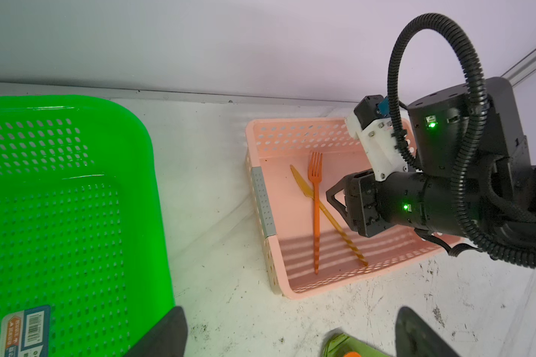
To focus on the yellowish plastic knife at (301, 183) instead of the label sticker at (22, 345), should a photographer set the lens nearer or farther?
Farther.
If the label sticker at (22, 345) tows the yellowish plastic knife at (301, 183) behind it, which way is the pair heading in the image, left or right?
Left.
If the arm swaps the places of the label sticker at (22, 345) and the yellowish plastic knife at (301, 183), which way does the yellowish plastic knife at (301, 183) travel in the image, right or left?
Left.
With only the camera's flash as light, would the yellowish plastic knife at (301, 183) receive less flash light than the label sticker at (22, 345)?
Yes.
